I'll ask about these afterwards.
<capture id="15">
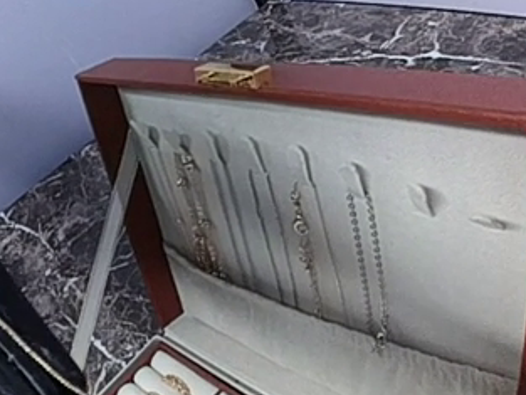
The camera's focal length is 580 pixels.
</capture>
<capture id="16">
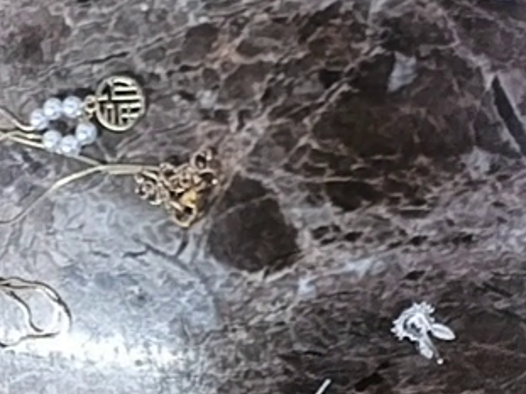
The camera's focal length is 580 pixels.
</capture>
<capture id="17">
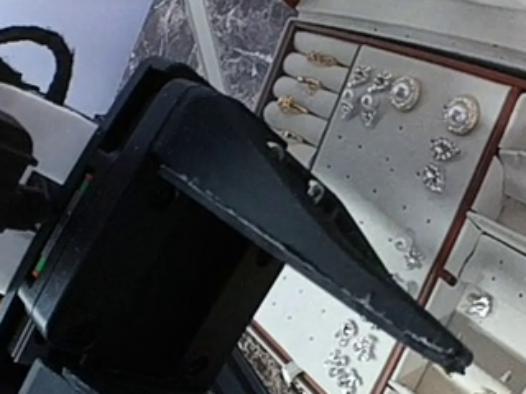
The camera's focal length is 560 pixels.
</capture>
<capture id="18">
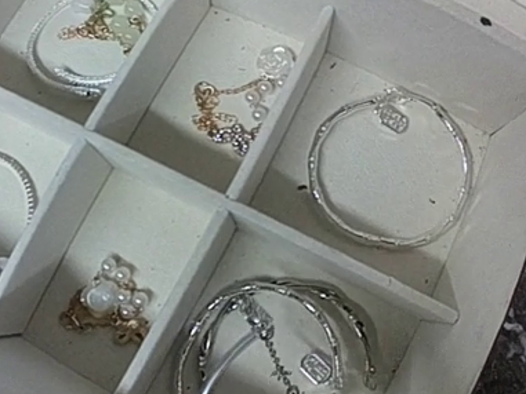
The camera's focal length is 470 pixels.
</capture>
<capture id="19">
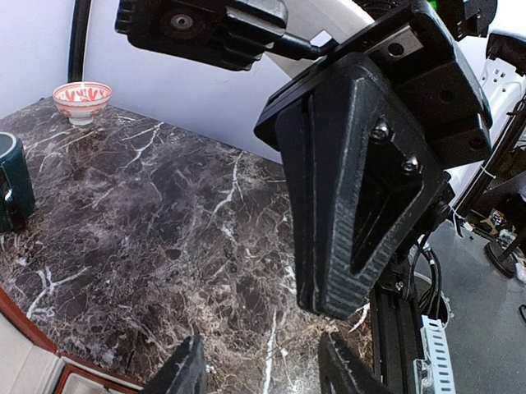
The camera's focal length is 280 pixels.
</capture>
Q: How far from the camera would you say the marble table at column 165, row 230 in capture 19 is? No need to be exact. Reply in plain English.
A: The distance from the camera to the marble table at column 165, row 230 in capture 19 is 32 centimeters.
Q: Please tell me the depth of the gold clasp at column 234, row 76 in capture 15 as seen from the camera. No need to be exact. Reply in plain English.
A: The camera sees the gold clasp at column 234, row 76 in capture 15 at a depth of 20 centimeters.
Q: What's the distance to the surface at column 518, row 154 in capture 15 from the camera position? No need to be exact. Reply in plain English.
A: The surface at column 518, row 154 in capture 15 appears at a camera distance of 16 centimeters.
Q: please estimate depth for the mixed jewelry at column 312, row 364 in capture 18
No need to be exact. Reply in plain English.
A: The camera is separated from the mixed jewelry at column 312, row 364 in capture 18 by 17 centimeters.
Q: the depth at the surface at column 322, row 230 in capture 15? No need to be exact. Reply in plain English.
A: The surface at column 322, row 230 in capture 15 sits 23 centimeters from the camera.
